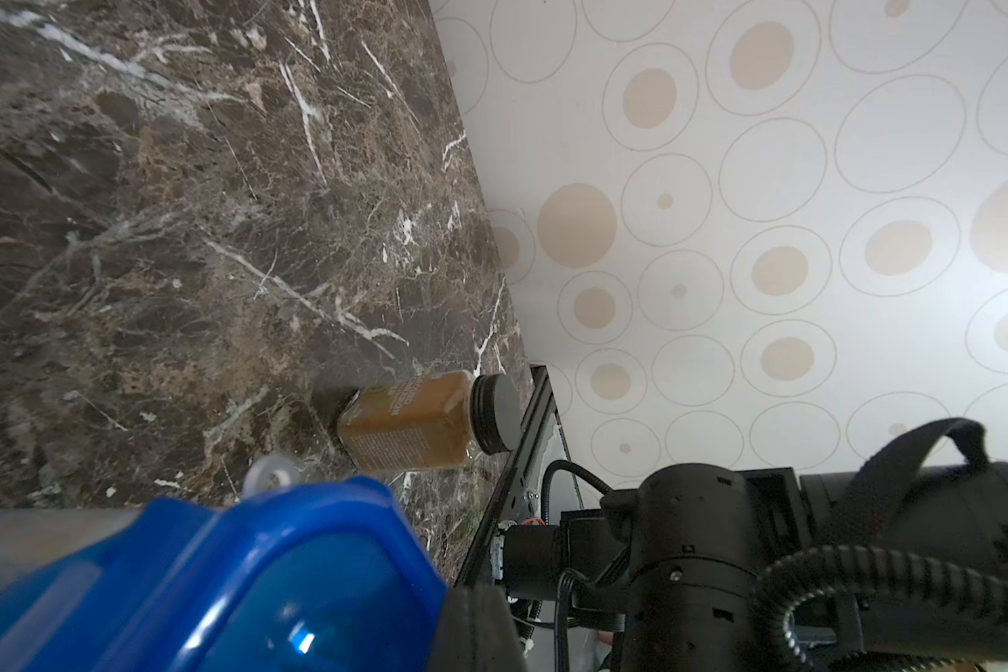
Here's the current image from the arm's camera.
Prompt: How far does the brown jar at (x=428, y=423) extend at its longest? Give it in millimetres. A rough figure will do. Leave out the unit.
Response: 111

